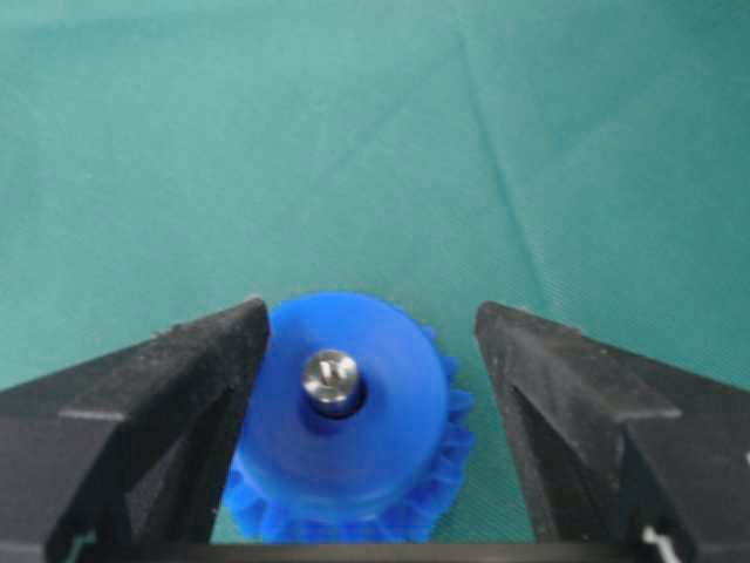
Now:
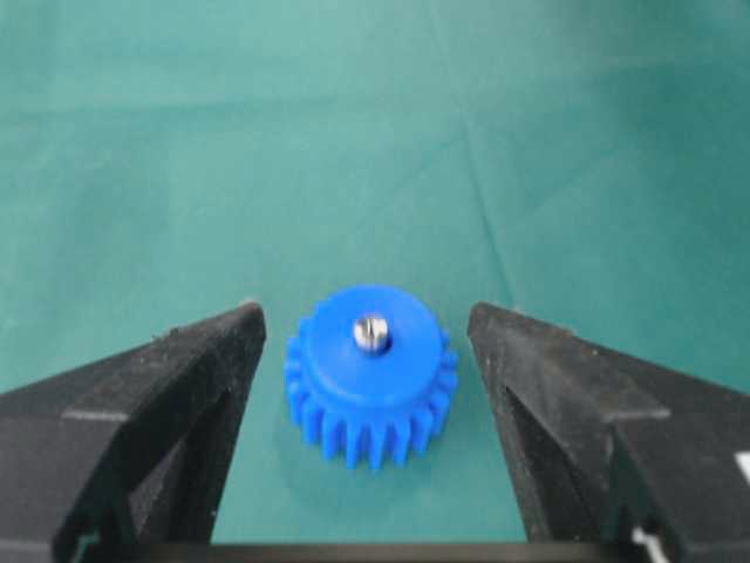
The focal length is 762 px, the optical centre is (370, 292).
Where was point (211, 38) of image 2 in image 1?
out of view
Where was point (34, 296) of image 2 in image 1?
out of view
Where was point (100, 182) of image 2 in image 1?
out of view
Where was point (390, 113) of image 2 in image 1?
[356, 22]
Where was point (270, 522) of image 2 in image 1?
out of view
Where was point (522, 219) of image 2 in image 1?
[547, 167]
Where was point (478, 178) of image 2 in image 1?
[483, 111]
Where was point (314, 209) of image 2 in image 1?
[252, 165]
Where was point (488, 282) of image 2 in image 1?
[504, 262]
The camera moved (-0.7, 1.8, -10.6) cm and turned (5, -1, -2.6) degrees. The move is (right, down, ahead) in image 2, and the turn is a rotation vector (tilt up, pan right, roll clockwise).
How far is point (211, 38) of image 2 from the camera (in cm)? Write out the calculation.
Match in image 1: out of view, so can't triangulate
Depth by eye ≈ 43.0 cm
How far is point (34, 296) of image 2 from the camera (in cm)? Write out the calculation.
Match in image 1: out of view, so can't triangulate
Depth by eye ≈ 33.0 cm
